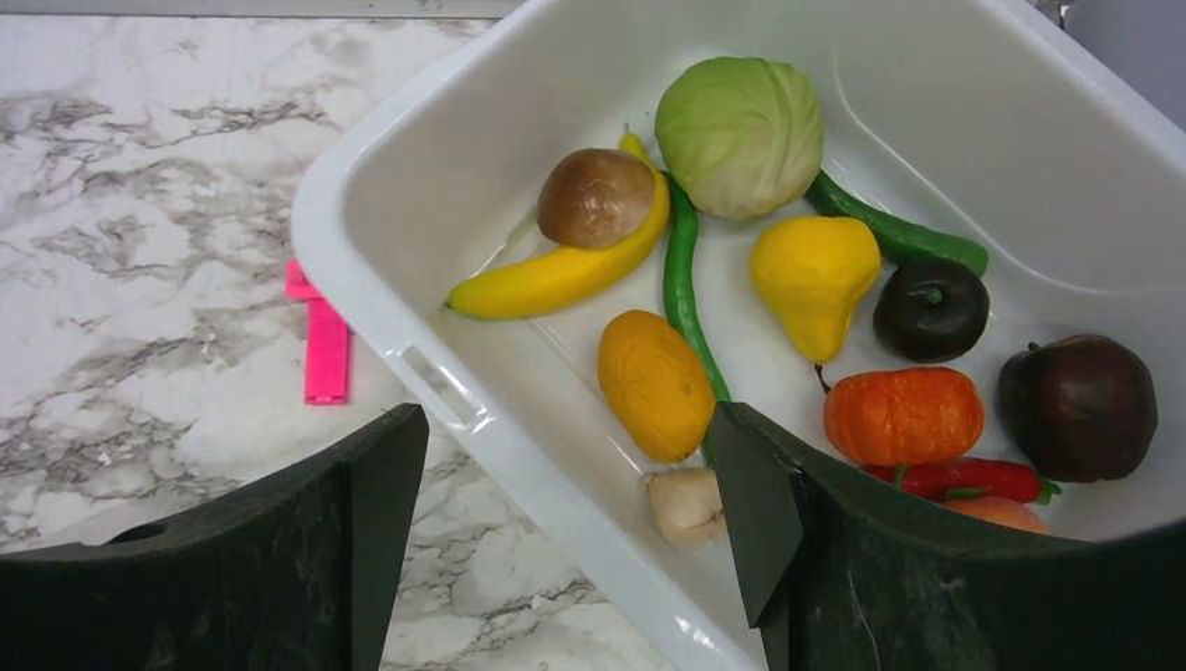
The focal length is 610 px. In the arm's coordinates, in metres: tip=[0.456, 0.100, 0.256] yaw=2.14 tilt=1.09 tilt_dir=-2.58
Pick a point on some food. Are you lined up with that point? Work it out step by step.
Food: at (1076, 401)
Spot straight below the gripper: (572, 448)
Gap right in the picture ≈ 0.275 m
Gap up in the picture ≈ 0.022 m
Picture right, in the arm's axes = (cos(yaw), sin(yaw)) = (cos(2.14), sin(2.14)) = (-0.539, 0.842)
Picture up, in the arm's axes = (-sin(yaw), cos(yaw)) = (-0.842, -0.539)
Move = gap right · picture right + gap up · picture up = 0.275 · (-0.539, 0.842) + 0.022 · (-0.842, -0.539) = (-0.167, 0.220) m
New position = tip + move = (0.456, 0.100) + (-0.167, 0.220) = (0.289, 0.320) m
Distance to move = √((-0.167)² + 0.220²) = 0.276 m
Lined up (within 0.02 m)? 0.276 ≥ 0.02, so no
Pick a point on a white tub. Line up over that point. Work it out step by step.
White tub: at (995, 139)
Spot straight below the gripper: (572, 448)
Gap right in the picture ≈ 0.226 m
Gap up in the picture ≈ 0.160 m
Picture right, in the arm's axes = (cos(yaw), sin(yaw)) = (cos(2.14), sin(2.14)) = (-0.539, 0.842)
Picture up, in the arm's axes = (-sin(yaw), cos(yaw)) = (-0.842, -0.539)
Move = gap right · picture right + gap up · picture up = 0.226 · (-0.539, 0.842) + 0.160 · (-0.842, -0.539) = (-0.257, 0.104) m
New position = tip + move = (0.456, 0.100) + (-0.257, 0.104) = (0.199, 0.204) m
Distance to move = √((-0.257)² + 0.104²) = 0.277 m
Lined up to begin with (within 0.02 m)? 0.277 ≥ 0.02, so no
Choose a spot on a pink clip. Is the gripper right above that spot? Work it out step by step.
Pink clip: at (327, 343)
Spot straight below the gripper: (572, 448)
Gap right in the picture ≈ -0.155 m
Gap up in the picture ≈ 0.066 m
Picture right, in the arm's axes = (cos(yaw), sin(yaw)) = (cos(2.14), sin(2.14)) = (-0.539, 0.842)
Picture up, in the arm's axes = (-sin(yaw), cos(yaw)) = (-0.842, -0.539)
Move = gap right · picture right + gap up · picture up = -0.155 · (-0.539, 0.842) + 0.066 · (-0.842, -0.539) = (0.028, -0.166) m
New position = tip + move = (0.456, 0.100) + (0.028, -0.166) = (0.484, -0.066) m
Distance to move = √(0.028² + (-0.166)²) = 0.168 m
Lined up (within 0.02 m)? 0.168 ≥ 0.02, so no
